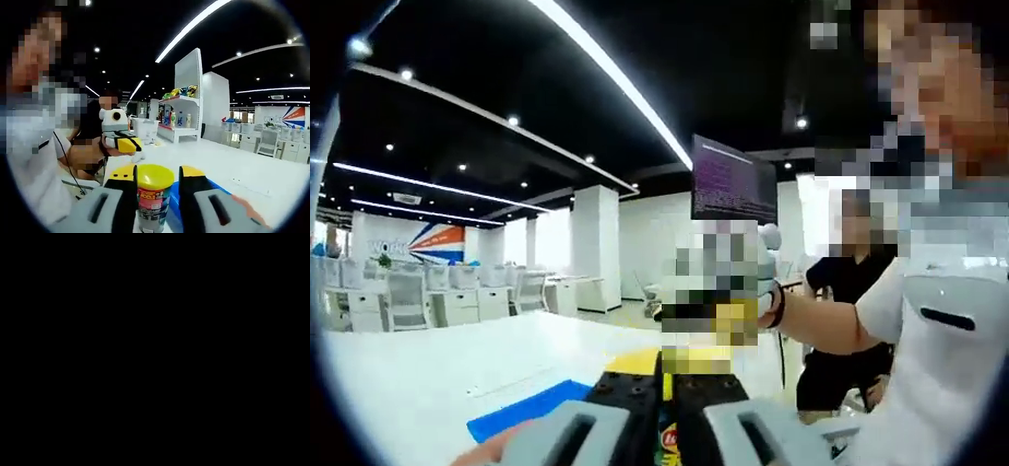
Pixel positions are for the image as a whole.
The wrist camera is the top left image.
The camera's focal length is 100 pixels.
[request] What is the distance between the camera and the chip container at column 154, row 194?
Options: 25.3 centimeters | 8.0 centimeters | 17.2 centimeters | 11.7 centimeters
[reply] 11.7 centimeters
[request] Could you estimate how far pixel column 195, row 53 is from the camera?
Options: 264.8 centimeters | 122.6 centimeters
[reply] 122.6 centimeters
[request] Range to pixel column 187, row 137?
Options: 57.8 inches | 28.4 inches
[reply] 57.8 inches
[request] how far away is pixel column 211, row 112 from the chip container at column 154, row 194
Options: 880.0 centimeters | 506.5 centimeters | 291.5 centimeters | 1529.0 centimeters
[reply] 291.5 centimeters
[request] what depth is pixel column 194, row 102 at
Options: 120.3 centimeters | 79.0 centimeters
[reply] 120.3 centimeters
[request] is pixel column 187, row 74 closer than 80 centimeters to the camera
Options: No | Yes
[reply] No
